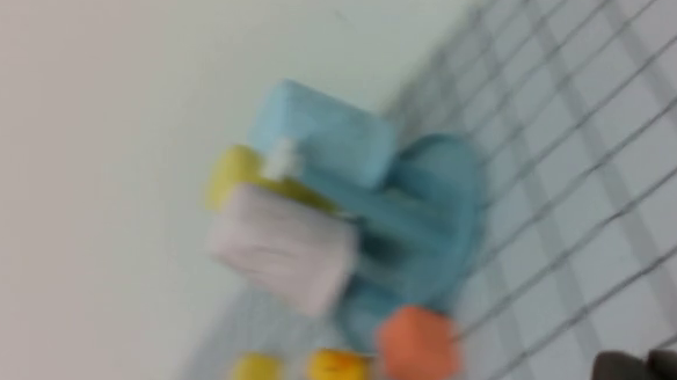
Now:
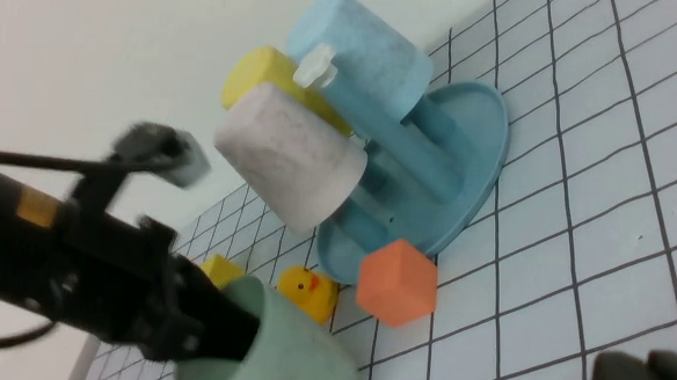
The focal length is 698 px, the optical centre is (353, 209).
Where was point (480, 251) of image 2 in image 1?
[487, 296]
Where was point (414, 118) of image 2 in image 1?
[392, 180]
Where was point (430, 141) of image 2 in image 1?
[414, 199]
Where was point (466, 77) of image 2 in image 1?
[431, 127]
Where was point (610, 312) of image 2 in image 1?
[622, 330]
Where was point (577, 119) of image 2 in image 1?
[545, 148]
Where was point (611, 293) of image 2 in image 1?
[619, 312]
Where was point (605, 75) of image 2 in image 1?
[560, 100]
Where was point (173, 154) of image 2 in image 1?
moved
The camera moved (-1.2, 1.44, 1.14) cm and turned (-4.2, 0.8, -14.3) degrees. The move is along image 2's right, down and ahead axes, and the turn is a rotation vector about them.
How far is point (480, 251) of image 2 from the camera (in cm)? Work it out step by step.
In image 1: (487, 296)
Lens distortion: small
Corrected for the turn = (487, 296) rotated by (4.2, -0.8, 14.3) degrees = (457, 274)
Shift in x = 457 - 480 = -23 px
Pixels from centre = 457 - 353 = 104 px
Depth = (focal length * move right - pixels from centre * move ahead) / shift = (698 * (-1.2) - 104 * 1.14) / (-23) = (-837.6 - 118.56) / (-23) = -956.16 / (-23) = 41.6 cm
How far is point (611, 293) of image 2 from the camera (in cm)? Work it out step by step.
In image 1: (619, 312)
Lens distortion: small
Corrected for the turn = (619, 312) rotated by (4.2, -0.8, 14.3) degrees = (578, 320)
Shift in x = 578 - 611 = -33 px
Pixels from centre = 578 - 353 = 225 px
Depth = (focal length * move right - pixels from centre * move ahead) / shift = (698 * (-1.2) - 225 * 1.14) / (-33) = (-837.6 - 256.5) / (-33) = -1094.1 / (-33) = 33.2 cm
